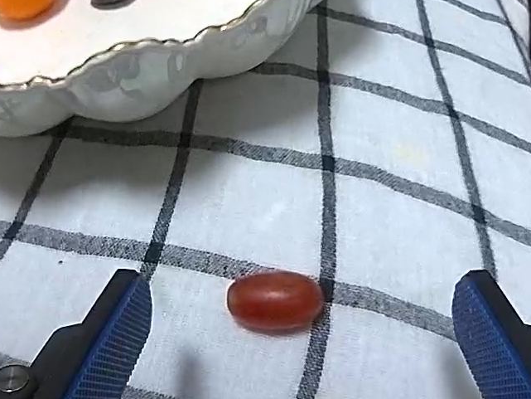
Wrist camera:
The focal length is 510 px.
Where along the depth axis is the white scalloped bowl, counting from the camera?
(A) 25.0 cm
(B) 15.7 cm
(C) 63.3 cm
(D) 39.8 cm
B
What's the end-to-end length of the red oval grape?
3.0 cm
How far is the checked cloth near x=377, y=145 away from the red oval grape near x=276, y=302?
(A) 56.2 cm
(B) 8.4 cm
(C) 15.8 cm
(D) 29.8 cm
B
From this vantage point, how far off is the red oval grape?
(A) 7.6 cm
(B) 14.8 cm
B
